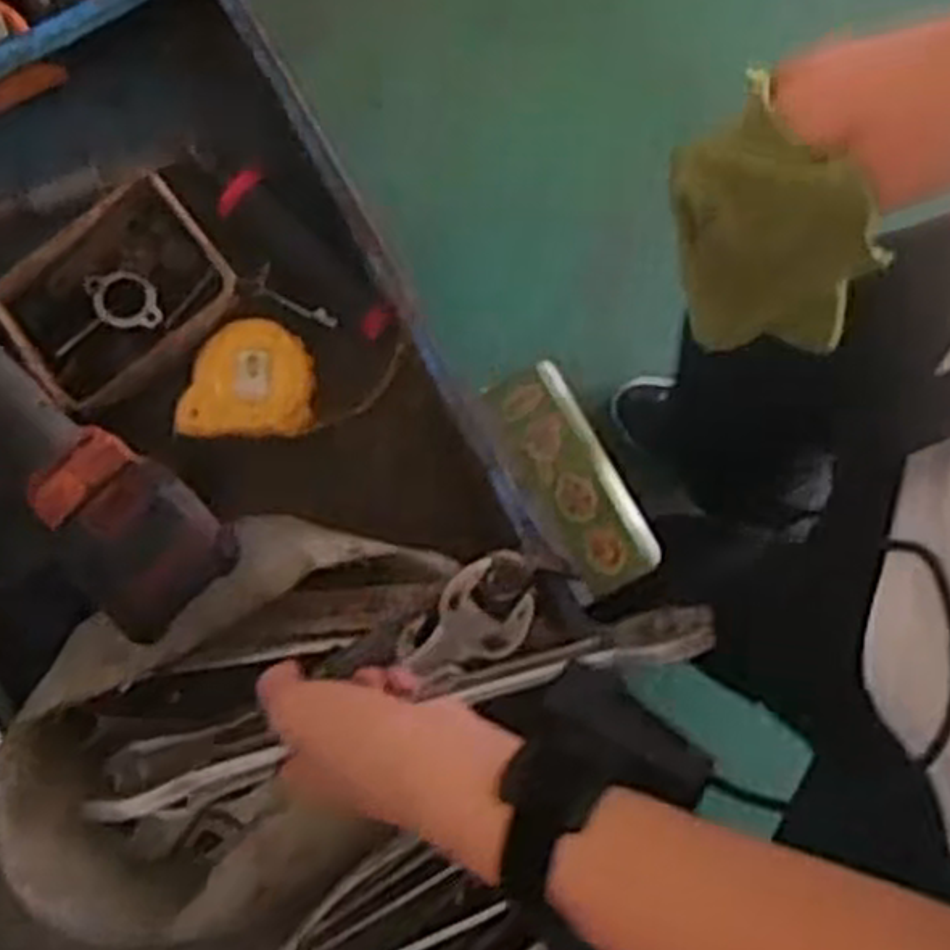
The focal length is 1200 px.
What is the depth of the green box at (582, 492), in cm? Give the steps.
Edges: (506, 376), (628, 586)
Actual size ≈ 18.5 cm
Size in pixels = sqrt((628 - 506)^2 + (586 - 376)^2) = 243 px
Distance from the camera = focal length * actual size / size in pixels = 1200 * 18.5 / 243 = 91.4 cm
